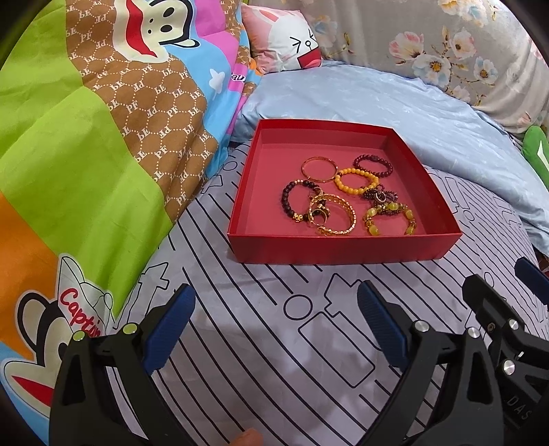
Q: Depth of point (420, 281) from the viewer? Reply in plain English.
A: The distance between the lens and point (420, 281) is 7.1 inches.
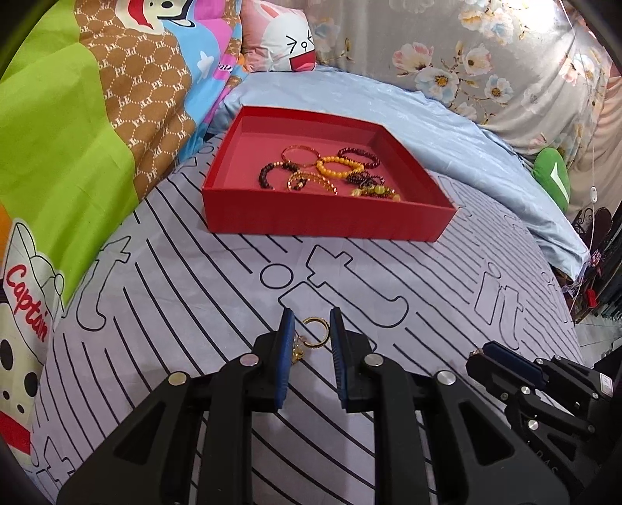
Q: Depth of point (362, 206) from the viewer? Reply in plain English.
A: The distance between the lens and point (362, 206) is 7.7 inches.
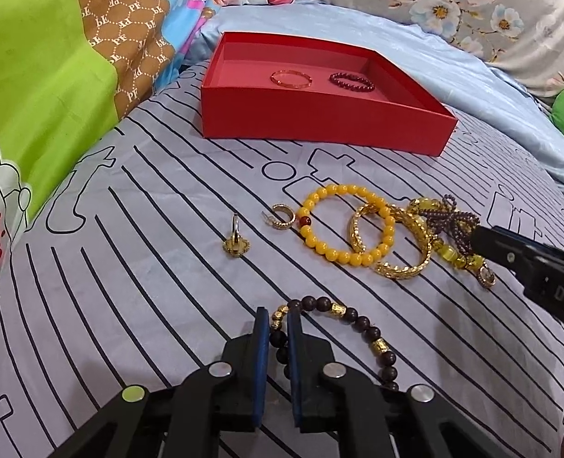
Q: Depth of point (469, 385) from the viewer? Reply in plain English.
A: The distance between the lens and point (469, 385) is 4.7 inches.
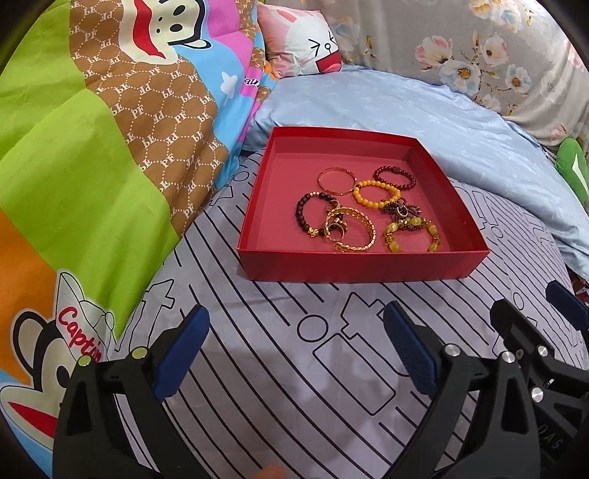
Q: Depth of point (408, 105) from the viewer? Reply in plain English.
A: The distance between the lens and point (408, 105) is 19.4 inches.
